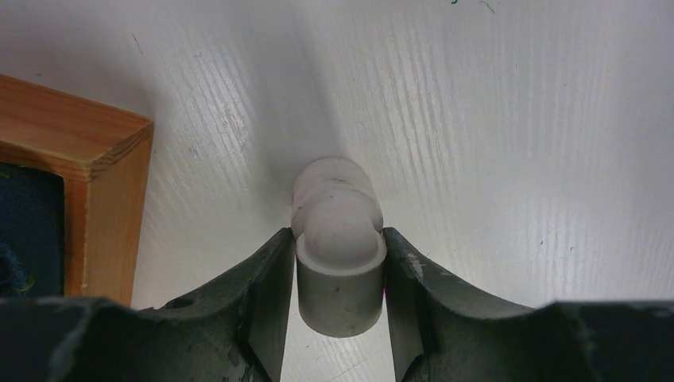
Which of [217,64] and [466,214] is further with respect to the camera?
[466,214]

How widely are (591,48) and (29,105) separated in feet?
0.693

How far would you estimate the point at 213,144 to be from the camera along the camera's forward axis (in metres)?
0.145

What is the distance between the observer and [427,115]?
0.149m

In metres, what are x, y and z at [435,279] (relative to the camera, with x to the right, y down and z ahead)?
(0.025, 0.023, 0.092)

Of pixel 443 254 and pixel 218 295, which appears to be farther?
pixel 443 254

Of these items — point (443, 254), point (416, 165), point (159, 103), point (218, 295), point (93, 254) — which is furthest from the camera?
point (443, 254)

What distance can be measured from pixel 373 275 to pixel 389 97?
0.243 feet

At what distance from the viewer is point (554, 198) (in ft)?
0.578

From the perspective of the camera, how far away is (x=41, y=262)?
9.6 cm

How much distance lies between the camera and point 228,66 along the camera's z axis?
0.433 ft

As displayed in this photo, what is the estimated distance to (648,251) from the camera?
0.201 meters

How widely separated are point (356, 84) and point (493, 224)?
0.103 metres

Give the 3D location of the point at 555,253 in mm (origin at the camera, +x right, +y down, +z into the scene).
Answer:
(121, 35, 194)

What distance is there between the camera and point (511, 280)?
200mm

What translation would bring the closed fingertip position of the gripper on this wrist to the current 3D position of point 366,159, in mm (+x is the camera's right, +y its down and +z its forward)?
(13, -33, 6)

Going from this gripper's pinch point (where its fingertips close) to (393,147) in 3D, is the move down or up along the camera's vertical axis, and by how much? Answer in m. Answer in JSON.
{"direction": "up", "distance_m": 0.038}

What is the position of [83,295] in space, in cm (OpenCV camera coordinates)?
(-8.7, 3.5, 11.4)

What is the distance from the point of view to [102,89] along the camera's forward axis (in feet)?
0.428

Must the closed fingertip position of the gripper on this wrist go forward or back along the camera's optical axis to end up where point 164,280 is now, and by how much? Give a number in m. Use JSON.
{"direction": "forward", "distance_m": 0.025}

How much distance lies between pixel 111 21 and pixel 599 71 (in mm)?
196

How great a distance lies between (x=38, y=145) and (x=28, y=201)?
16 millimetres

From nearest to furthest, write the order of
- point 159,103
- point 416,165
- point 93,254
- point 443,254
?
1. point 93,254
2. point 159,103
3. point 416,165
4. point 443,254

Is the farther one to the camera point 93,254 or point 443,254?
point 443,254

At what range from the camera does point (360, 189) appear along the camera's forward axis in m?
0.141

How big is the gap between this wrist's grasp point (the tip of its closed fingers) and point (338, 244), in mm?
36
